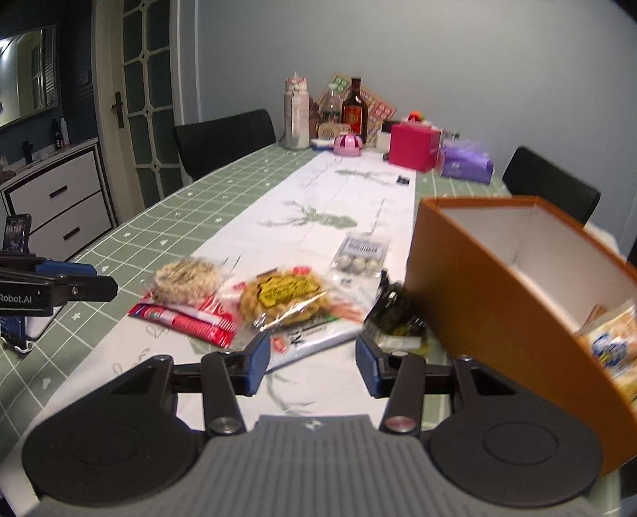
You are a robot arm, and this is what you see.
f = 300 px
depth from camera for point (557, 348)
13.7cm
Farther one, point (109, 250) or point (401, 130)?
Point (401, 130)
Distance between point (401, 130) and point (127, 238) please
70.5cm
